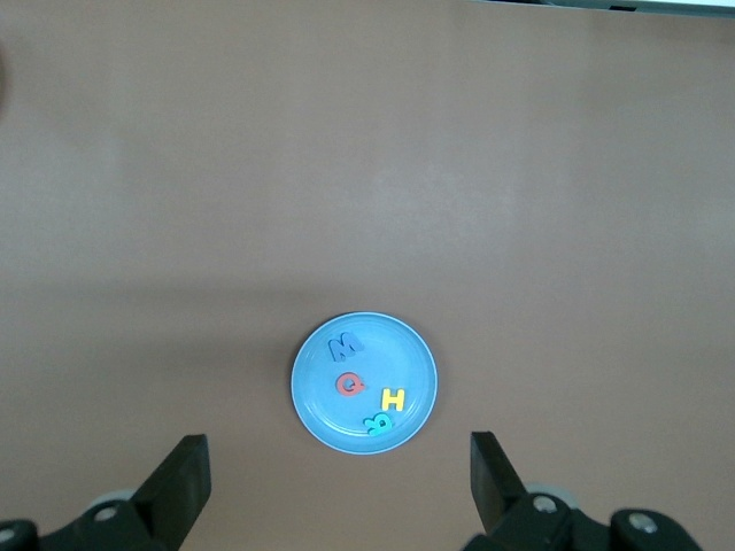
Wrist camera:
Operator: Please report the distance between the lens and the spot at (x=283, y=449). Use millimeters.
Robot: ~625 millimetres
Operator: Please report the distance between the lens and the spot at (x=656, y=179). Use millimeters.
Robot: ~619 millimetres
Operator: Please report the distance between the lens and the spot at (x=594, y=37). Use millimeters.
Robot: ~600 millimetres
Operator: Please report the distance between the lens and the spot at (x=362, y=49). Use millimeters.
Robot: ~589 millimetres
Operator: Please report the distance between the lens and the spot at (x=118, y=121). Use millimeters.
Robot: ~581 millimetres
